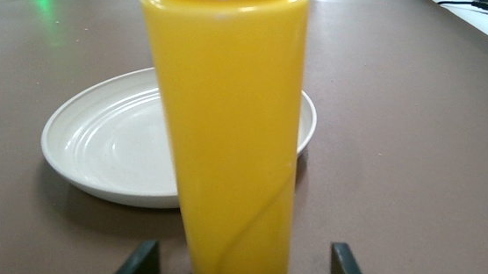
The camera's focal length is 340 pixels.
Getting the TCP in line with the cream-white plate at (104,140) takes 11.3 cm to the left and 4.0 cm up.
Counting only the direction the gripper points, the cream-white plate at (104,140) is ahead of the jaw tips by 9.9 cm.
The yellow mustard bottle at (226,9) is at a depth of 7.7 cm.
